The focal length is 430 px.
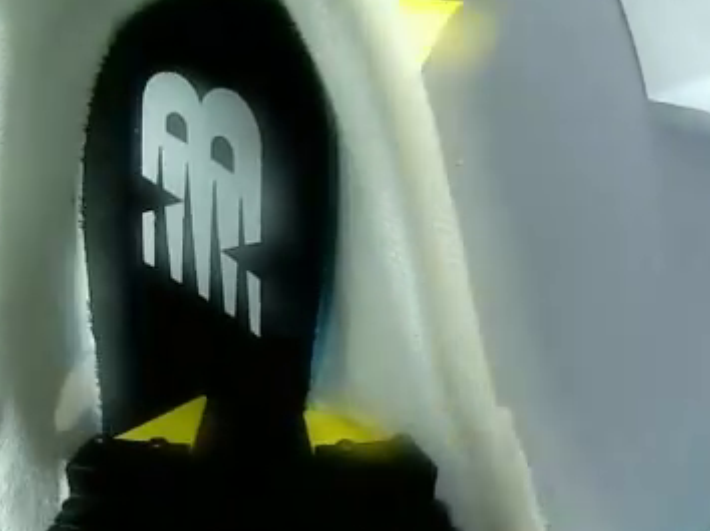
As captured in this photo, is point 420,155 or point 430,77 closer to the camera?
point 420,155

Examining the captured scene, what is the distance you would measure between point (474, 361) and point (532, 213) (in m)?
0.087

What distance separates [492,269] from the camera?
0.138 meters

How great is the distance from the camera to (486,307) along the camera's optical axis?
13.9cm

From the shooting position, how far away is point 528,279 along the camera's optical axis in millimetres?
141

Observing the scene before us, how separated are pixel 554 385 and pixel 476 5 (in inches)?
5.61

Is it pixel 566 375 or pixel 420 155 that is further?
pixel 566 375

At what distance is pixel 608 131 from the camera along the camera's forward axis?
14.2 centimetres

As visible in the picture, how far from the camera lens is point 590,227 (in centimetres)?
14.4

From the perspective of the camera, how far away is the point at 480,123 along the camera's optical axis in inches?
5.21

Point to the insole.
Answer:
[213, 201]

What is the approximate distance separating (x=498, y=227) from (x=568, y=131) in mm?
48

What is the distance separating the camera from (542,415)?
0.492 ft

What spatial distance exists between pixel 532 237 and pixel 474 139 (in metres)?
0.039

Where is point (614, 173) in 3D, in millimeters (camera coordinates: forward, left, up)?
(144, -107, 34)

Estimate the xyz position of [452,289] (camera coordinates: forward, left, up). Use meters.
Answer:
(0.069, -0.016, -0.004)

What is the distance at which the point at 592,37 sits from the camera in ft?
0.452

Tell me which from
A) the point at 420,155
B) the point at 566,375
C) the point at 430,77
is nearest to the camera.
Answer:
the point at 420,155
